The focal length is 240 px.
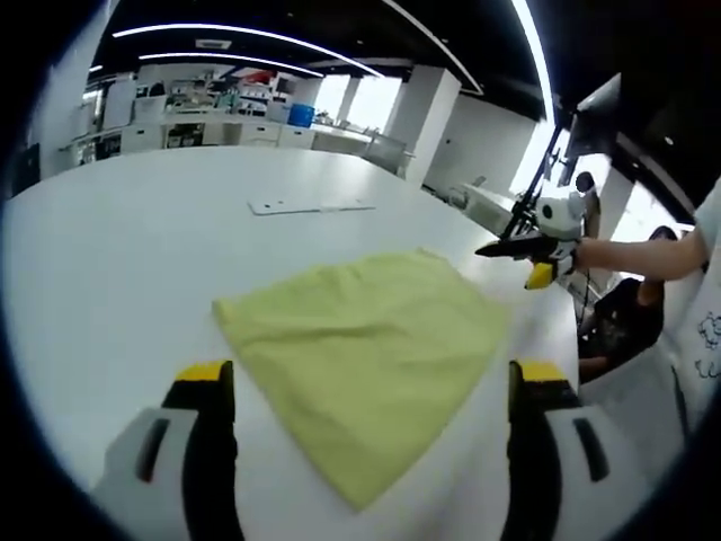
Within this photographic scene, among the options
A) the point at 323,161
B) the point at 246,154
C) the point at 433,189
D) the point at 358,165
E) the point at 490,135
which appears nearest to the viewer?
the point at 246,154

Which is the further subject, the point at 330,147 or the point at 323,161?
the point at 330,147

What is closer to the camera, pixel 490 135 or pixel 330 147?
pixel 330 147

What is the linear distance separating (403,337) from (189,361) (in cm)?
20.8

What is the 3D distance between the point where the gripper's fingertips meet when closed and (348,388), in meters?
0.07

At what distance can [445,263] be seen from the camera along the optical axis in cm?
41.6

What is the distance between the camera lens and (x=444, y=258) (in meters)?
0.44

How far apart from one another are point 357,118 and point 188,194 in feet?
19.77

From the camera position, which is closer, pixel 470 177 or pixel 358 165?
pixel 358 165

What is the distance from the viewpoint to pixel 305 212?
0.42 m

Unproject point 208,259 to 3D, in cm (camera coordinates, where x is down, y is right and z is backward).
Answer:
(-0.6, -19.4, -23.9)

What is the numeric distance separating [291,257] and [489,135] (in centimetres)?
514.5

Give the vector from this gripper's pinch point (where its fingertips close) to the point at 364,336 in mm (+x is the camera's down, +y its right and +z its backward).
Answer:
(19, -2, -100)

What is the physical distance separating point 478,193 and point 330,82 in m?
6.14

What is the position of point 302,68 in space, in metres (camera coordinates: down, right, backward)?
(-5.639, -1.924, -4.865)

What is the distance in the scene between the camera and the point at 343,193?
572mm

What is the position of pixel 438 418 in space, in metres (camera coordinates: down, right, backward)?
(0.133, 0.060, -0.168)

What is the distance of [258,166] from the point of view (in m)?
0.58

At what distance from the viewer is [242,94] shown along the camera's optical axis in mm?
4155

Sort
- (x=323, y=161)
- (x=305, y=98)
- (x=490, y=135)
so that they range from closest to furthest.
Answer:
(x=323, y=161) → (x=490, y=135) → (x=305, y=98)

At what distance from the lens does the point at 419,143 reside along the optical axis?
383.7 centimetres

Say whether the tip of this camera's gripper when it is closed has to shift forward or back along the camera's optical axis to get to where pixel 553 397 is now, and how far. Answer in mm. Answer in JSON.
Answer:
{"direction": "back", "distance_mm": 66}

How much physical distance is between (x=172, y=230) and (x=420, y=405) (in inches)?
14.82

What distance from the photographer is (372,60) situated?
12.578ft

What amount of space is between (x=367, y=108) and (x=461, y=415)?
20.581ft

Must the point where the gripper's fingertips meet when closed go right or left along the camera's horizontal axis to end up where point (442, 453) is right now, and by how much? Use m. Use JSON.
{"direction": "right", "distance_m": 0.061}

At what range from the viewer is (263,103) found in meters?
4.60
